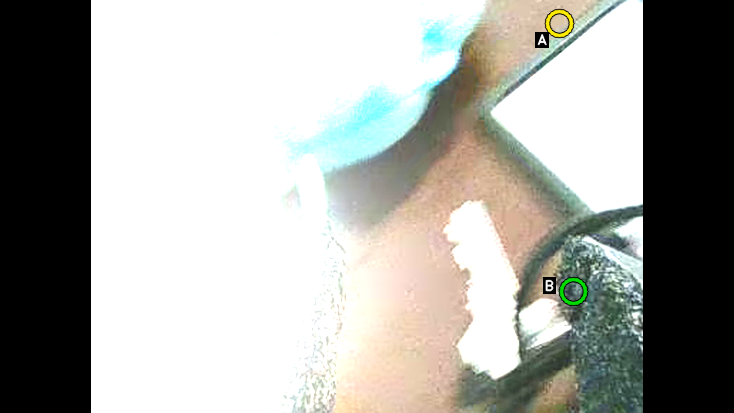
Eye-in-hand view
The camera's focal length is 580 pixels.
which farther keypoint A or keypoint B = keypoint A
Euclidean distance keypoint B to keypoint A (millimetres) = 122
